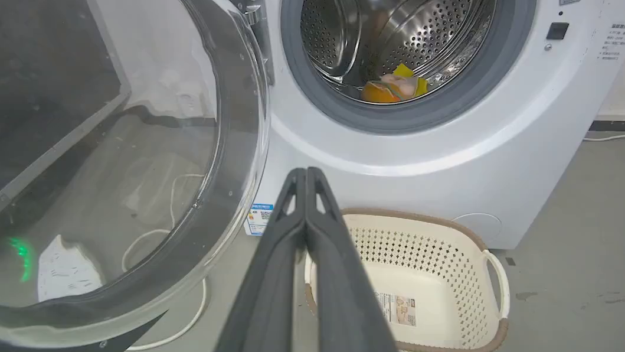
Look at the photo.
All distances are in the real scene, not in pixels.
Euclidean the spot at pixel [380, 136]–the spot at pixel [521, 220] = 34.0 cm
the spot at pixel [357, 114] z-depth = 48.6 cm
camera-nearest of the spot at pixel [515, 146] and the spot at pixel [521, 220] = the spot at pixel [515, 146]
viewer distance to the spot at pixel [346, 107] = 48.2 cm
